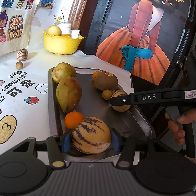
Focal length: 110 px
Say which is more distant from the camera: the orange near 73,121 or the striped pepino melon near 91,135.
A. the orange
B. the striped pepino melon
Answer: A. the orange
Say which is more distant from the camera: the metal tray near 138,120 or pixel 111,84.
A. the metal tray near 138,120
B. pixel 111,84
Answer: B. pixel 111,84
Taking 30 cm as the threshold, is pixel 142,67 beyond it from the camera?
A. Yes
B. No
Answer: A. Yes
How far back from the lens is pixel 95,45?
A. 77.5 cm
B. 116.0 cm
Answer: A. 77.5 cm
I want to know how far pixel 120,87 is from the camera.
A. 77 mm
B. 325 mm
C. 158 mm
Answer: B. 325 mm
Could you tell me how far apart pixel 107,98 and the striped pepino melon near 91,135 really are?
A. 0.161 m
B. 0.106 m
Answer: A. 0.161 m
